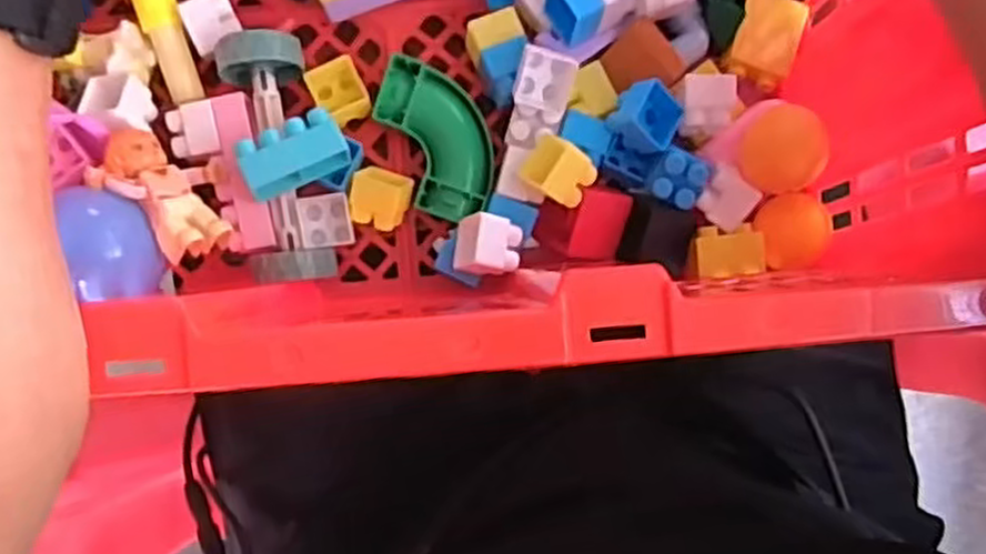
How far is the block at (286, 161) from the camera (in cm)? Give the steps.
Edge pixels: (241, 175), (342, 133)
True span ~ 4.9 cm
Span in the image = sqrt((342 - 241)**2 + (175 - 133)**2) = 109 px
Focal length ~ 840 px
Depth = focal length * true span / span in the image = 840 * 4.9 / 109 = 37.8 cm
